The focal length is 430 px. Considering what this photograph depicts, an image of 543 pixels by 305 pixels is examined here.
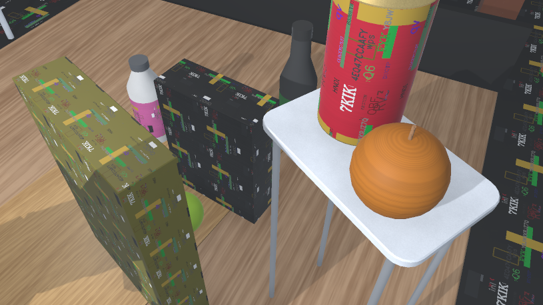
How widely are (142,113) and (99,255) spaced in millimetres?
237

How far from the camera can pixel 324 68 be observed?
1.022 ft

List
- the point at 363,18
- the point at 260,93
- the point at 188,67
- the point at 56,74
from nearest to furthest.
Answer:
the point at 363,18, the point at 56,74, the point at 260,93, the point at 188,67

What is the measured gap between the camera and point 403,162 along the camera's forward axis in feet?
0.82

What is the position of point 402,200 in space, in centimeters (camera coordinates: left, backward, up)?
(-7.7, -25.5, -2.8)

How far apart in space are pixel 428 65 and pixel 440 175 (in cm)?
78.5

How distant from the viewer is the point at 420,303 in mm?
581

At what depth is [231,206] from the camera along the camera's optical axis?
666 mm

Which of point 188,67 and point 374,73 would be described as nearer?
point 374,73

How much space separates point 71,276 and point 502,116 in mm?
1700

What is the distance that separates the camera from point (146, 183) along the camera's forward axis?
0.35 meters

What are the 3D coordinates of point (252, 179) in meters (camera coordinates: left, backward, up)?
(0.025, -0.581, -0.036)

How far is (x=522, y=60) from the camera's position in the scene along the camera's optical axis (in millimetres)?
2017

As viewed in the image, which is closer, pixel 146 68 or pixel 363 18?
pixel 363 18

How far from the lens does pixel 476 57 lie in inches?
35.77

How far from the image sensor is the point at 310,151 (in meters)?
0.33

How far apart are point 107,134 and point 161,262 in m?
0.14

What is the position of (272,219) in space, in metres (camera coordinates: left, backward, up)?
(-0.001, -0.448, -0.069)

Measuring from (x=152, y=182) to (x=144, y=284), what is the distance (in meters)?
0.21

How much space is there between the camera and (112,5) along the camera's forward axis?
1.11 meters

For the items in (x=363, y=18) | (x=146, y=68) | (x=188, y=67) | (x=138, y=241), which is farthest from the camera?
(x=146, y=68)

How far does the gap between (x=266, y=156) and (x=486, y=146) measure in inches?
17.47

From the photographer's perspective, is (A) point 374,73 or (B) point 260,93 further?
(B) point 260,93
